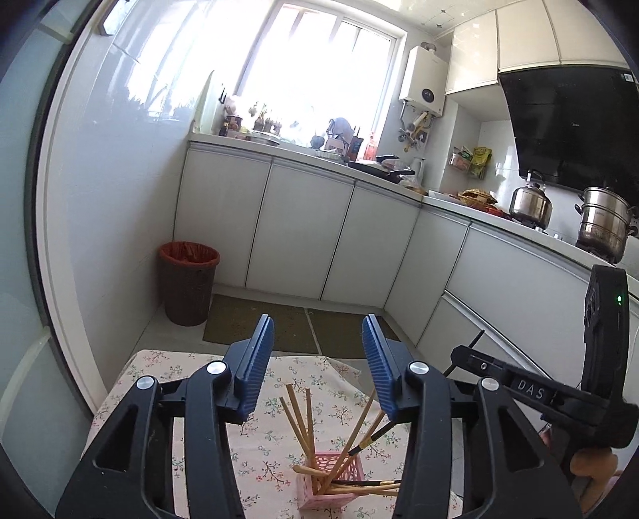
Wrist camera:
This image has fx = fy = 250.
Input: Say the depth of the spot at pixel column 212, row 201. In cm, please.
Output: 99.9 cm
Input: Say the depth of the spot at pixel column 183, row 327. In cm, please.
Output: 88.0 cm
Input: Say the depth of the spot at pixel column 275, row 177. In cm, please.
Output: 102.3 cm
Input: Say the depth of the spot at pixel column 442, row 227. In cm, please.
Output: 104.6 cm
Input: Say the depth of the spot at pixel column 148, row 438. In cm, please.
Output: 4.2 cm
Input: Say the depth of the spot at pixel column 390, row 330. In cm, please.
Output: 131.8 cm
